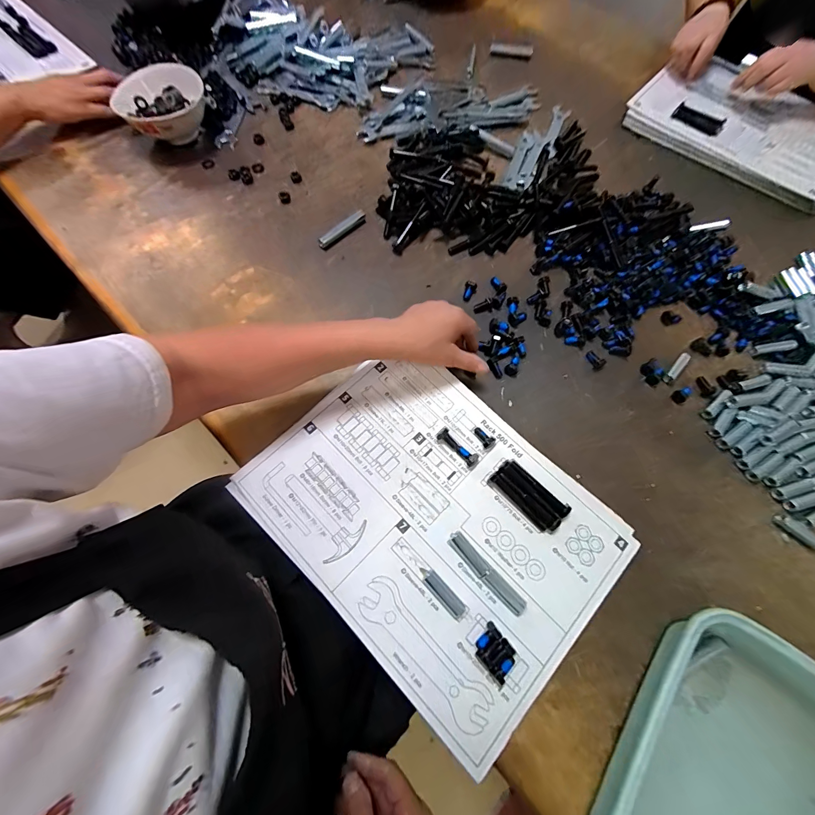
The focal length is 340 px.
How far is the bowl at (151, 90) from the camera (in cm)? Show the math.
Endpoints: (109, 104), (205, 104)
True span ~ 15.6 cm
Span in the image = 205 - 109 = 96 px
Distance = focal length * true span / span in the image = 340 * 15.6 / 96 = 55.2 cm
